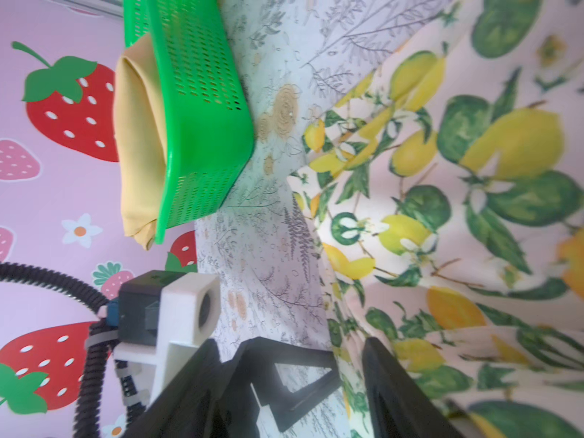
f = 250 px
The distance from the camera to pixel [354, 104] is 6.2 inches.
Of pixel [356, 76] and pixel [147, 319], the one in front from the camera's view is pixel [147, 319].
Measured from the camera, the farther of pixel [360, 315] and pixel [206, 104] is pixel [206, 104].
The camera's distance to pixel [8, 250] comes out to 17.2 inches.
Pixel [57, 50] appears at a camera distance of 17.4 inches.
A string stretched from pixel [206, 104] to pixel [8, 250] would measure 19.4 inches.
